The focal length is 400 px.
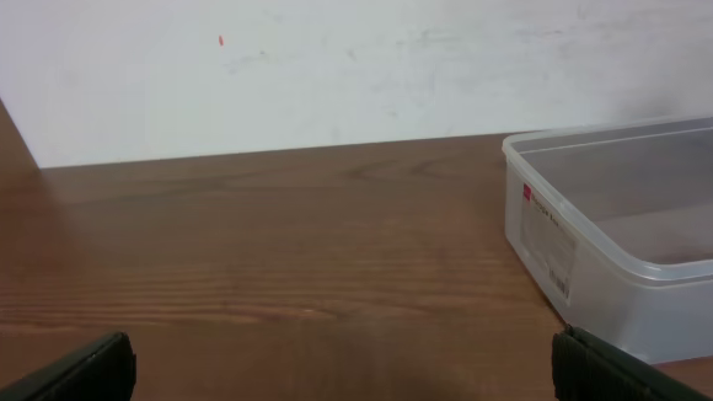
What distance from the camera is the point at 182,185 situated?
0.561 meters

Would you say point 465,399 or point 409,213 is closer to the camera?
point 465,399

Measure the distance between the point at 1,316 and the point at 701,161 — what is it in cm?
68.6

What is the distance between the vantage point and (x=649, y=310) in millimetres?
227

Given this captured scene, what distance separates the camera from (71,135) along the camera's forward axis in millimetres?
631

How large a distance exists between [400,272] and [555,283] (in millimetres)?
129

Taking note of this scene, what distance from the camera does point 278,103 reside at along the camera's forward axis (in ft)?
1.956

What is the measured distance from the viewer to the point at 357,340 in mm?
305

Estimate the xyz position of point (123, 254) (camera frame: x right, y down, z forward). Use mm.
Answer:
(-253, 58, 432)

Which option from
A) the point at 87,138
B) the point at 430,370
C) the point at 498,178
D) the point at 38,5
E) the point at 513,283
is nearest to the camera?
the point at 430,370

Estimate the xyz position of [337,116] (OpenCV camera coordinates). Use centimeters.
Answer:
(-2.8, -12.6, 60.4)

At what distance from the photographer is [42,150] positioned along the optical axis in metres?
0.645

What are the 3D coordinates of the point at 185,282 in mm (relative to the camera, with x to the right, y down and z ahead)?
(-164, 79, 381)

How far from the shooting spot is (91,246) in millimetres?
450

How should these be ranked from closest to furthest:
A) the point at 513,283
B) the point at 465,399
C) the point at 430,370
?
the point at 465,399
the point at 430,370
the point at 513,283

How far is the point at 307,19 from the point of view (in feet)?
1.752

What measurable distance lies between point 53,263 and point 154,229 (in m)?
0.104

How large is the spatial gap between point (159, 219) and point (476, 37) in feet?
1.559

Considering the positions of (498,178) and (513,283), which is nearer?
(513,283)

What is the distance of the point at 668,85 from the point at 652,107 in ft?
0.113

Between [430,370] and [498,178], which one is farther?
[498,178]

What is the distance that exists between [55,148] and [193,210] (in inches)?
13.06

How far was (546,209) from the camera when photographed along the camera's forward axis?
28.0 cm
